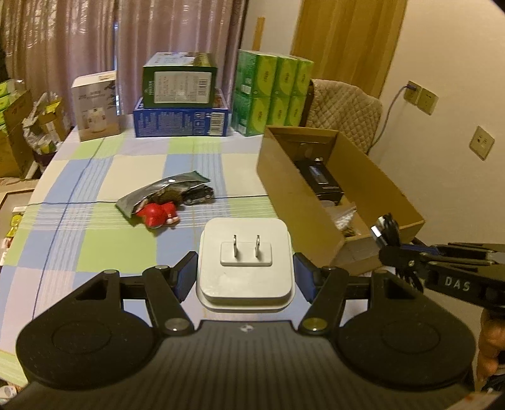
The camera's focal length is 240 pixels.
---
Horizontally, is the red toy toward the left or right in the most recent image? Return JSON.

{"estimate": "left"}

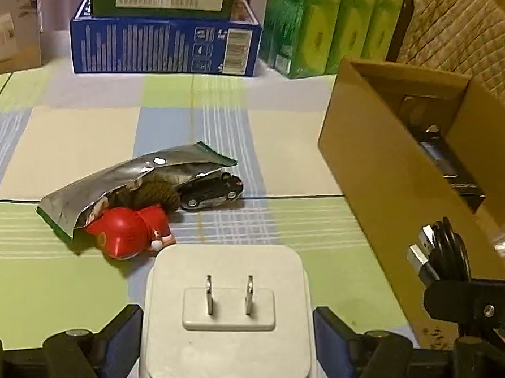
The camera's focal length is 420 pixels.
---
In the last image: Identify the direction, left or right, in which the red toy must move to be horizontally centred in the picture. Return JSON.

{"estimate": "right"}

